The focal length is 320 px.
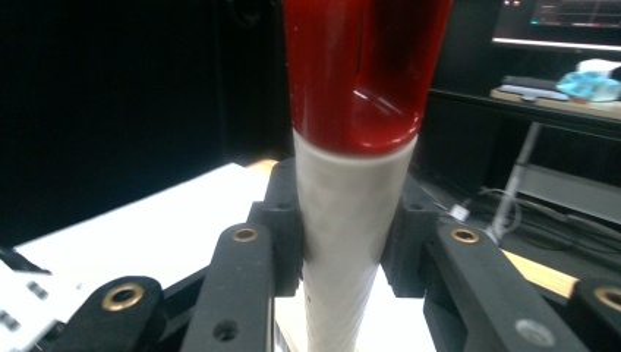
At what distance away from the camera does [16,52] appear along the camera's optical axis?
2.704 feet

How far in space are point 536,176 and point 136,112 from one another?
168.7 cm

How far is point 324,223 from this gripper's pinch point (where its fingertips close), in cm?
3.9

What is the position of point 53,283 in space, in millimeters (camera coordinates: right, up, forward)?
(-154, -65, 190)

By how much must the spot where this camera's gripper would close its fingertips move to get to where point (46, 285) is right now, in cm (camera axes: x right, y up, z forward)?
(-16.4, -5.8, 7.4)

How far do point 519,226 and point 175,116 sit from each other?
1764 mm

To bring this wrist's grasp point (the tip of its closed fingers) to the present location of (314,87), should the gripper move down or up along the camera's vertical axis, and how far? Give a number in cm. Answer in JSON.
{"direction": "up", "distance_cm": 2.2}

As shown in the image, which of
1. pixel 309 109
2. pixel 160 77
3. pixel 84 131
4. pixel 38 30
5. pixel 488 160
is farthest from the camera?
pixel 488 160

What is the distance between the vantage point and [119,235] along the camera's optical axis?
1.428 ft

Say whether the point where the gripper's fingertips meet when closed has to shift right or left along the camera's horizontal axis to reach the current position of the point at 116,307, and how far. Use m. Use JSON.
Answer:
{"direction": "left", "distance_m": 0.043}

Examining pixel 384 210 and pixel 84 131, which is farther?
pixel 84 131

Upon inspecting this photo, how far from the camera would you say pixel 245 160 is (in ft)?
5.174

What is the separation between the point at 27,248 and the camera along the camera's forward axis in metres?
0.407

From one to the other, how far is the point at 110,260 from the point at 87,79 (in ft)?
2.690

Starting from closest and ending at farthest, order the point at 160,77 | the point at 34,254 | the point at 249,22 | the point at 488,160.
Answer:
the point at 34,254
the point at 160,77
the point at 249,22
the point at 488,160

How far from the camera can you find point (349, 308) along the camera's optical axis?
94 millimetres

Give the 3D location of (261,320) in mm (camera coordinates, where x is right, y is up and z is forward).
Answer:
(-8, -23, 50)

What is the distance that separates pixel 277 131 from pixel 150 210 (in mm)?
1115

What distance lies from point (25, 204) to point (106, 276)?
833 millimetres

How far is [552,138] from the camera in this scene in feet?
4.482

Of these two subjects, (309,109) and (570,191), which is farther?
(570,191)

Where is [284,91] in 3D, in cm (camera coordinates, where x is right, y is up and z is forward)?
(-11.7, 39.2, 148.5)

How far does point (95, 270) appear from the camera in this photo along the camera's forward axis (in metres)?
0.376

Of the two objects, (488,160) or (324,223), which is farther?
(488,160)

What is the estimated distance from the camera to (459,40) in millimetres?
1659

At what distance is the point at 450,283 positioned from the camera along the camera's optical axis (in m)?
0.064
